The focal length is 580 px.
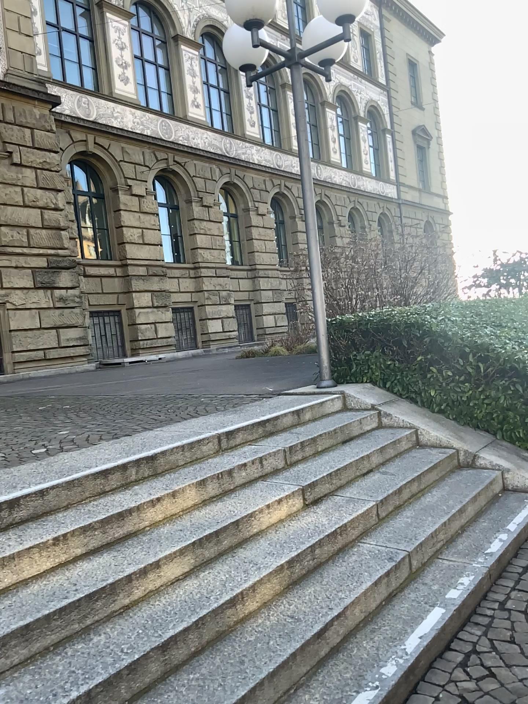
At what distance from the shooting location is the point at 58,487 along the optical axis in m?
3.08

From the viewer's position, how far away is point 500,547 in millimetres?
3445

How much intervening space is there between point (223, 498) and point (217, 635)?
1.04m

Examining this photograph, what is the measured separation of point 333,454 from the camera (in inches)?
168

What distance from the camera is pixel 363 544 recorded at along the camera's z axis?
3285 millimetres

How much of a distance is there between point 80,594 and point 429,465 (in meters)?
2.81

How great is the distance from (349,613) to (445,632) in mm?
473

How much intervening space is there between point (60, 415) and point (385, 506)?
9.33 ft

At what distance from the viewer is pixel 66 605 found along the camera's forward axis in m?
2.31

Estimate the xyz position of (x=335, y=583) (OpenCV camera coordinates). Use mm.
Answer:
(358, 1175, 2877)

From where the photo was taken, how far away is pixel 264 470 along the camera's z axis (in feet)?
12.7

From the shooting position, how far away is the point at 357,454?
431 centimetres

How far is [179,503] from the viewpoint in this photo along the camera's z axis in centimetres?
323

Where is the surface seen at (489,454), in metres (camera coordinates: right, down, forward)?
(1.84, 0.89, 4.74)

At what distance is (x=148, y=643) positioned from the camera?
87.5 inches

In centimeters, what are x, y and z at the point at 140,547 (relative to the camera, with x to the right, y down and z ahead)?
(-58, 96, 277)

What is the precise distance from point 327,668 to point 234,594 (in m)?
0.49
